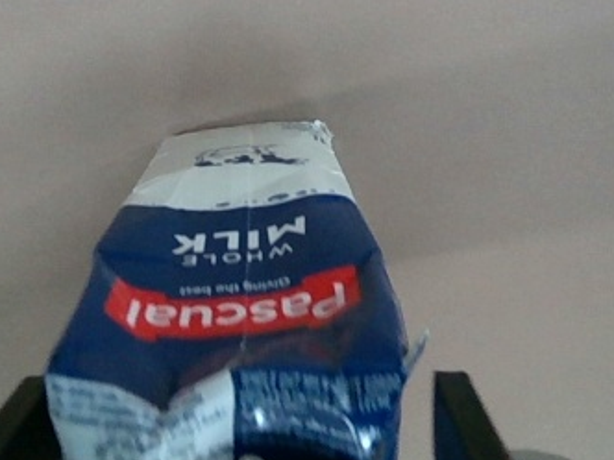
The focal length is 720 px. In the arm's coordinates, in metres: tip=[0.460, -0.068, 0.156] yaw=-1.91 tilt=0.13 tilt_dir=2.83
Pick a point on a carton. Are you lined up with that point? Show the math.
Carton: pixel (233, 351)
Spot straight below the gripper: (247, 392)
Offset right in the image ≈ -0.001 m
Offset up in the image ≈ 0.025 m
Image right, in the arm's axes = (cos(yaw), sin(yaw)) = (cos(-1.91), sin(-1.91)) = (-0.333, -0.943)
Image up, in the arm's axes = (-sin(yaw), cos(yaw)) = (0.943, -0.333)
Move = offset right × image right + offset up × image up = -0.001 × (-0.333, -0.943) + 0.025 × (0.943, -0.333) = (0.024, -0.007) m
Goal = tip + move = (0.460, -0.068) + (0.024, -0.007) = (0.484, -0.075) m
Length of the move = √(0.024² + (-0.007)²) = 0.025 m
Lined up (within 0.02 m)? 0.025 ≥ 0.02, so no
